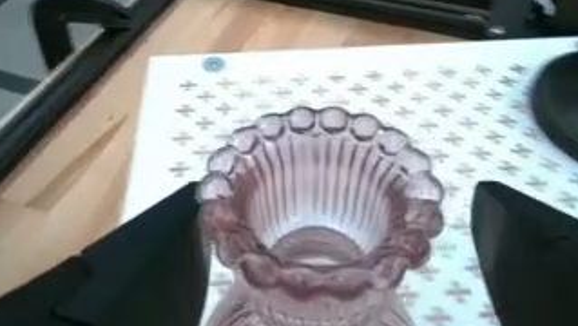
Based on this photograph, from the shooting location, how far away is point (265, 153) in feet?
0.41

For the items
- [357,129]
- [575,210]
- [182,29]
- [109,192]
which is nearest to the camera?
[357,129]

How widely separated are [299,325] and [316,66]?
174 mm

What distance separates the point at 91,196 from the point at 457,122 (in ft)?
0.94

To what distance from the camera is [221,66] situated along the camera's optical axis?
27.4 cm

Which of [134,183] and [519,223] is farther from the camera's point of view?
[134,183]

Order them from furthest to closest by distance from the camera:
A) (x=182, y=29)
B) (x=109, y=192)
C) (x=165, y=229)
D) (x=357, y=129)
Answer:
(x=182, y=29)
(x=109, y=192)
(x=357, y=129)
(x=165, y=229)

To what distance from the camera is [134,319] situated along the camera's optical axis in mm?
72

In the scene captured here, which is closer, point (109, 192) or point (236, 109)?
point (236, 109)

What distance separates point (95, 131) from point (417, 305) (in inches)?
13.68

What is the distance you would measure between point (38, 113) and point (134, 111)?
7.4 cm

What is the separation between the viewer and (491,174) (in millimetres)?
220

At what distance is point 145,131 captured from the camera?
0.25 metres

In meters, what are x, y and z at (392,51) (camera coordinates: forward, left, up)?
(0.273, -0.049, 0.053)

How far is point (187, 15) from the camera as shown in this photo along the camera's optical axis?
1.895 feet

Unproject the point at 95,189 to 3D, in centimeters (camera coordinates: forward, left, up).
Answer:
(43.1, 14.1, -1.8)

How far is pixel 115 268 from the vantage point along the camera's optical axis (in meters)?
0.07

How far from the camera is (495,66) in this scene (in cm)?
25.9

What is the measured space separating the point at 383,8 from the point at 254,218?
464 millimetres

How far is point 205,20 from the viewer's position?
1.871 ft

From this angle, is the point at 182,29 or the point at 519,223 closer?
the point at 519,223

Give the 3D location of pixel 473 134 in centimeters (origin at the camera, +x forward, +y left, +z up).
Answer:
(23.4, -7.4, 1.1)
